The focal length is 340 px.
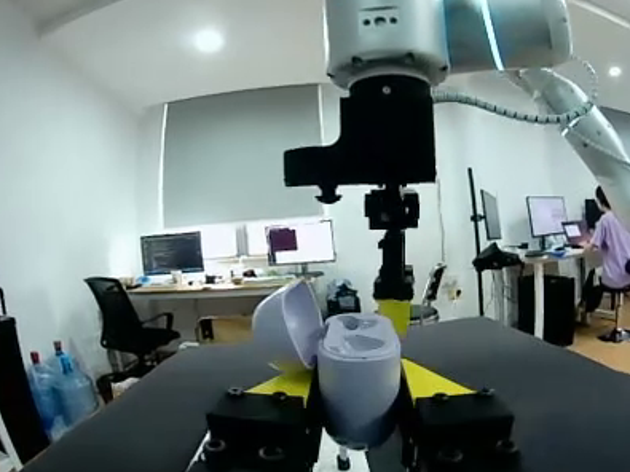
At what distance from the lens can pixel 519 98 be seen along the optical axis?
270.3 cm

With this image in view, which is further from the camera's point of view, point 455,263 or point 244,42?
point 455,263

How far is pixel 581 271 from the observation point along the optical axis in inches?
102.04

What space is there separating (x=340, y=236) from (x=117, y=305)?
1.869 m

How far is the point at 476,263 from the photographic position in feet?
7.295

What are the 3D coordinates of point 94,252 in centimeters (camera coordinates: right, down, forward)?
(-175.7, 12.9, 225.0)

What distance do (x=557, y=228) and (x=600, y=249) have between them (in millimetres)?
633

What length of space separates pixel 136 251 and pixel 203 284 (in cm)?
106.2

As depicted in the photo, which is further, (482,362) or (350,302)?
(350,302)

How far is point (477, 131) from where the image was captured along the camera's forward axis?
9.105 ft

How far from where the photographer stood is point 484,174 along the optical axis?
2.759m

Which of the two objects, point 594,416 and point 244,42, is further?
point 244,42

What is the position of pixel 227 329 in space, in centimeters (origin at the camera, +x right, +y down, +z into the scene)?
(-36.9, 38.1, 132.3)

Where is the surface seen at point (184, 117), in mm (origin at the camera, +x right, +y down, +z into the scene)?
(-1311, -1149, 2987)

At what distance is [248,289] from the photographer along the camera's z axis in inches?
87.88

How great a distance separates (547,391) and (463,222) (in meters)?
2.879

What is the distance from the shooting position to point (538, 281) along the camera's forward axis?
2068mm

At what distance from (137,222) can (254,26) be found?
6.773ft

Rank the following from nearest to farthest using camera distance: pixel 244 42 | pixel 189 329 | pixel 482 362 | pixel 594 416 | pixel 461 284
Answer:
pixel 594 416, pixel 482 362, pixel 244 42, pixel 189 329, pixel 461 284

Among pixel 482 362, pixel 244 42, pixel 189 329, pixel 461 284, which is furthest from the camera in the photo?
pixel 461 284

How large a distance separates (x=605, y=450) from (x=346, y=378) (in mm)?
267

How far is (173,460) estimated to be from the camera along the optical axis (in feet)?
0.831

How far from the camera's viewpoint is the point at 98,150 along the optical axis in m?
2.323
